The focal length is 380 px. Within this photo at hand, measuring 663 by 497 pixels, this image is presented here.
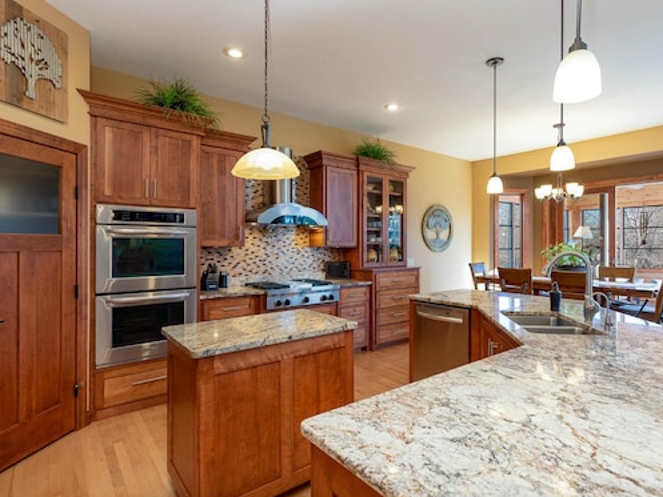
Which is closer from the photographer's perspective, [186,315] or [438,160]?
[186,315]

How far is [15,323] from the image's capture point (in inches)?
97.6

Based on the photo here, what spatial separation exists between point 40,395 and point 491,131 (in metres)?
5.29

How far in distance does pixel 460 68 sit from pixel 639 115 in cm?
265

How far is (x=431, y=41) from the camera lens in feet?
9.19

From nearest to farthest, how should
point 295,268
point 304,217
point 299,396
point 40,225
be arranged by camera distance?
point 299,396, point 40,225, point 304,217, point 295,268

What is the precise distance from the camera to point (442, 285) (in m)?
6.29

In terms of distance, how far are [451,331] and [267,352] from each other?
149 cm

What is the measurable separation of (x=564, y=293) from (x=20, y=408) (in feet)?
15.8

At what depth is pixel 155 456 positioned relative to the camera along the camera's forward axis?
2.49 m

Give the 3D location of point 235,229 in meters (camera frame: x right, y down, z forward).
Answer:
(-0.94, -0.19, 3.85)

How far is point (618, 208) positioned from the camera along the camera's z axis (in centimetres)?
557

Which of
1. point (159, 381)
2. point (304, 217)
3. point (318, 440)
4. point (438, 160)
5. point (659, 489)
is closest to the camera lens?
point (659, 489)

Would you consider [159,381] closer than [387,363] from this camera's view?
Yes

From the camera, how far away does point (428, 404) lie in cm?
107

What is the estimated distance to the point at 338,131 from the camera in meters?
5.00

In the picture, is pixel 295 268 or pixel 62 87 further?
pixel 295 268

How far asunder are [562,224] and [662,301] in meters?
3.05

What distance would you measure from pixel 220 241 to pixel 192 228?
450mm

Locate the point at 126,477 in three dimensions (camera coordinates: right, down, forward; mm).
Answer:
(-1157, 1303, 2278)

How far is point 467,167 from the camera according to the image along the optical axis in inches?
264

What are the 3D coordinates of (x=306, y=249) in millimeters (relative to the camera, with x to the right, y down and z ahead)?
(-295, 12, 4719)

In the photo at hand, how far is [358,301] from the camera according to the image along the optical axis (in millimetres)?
4551
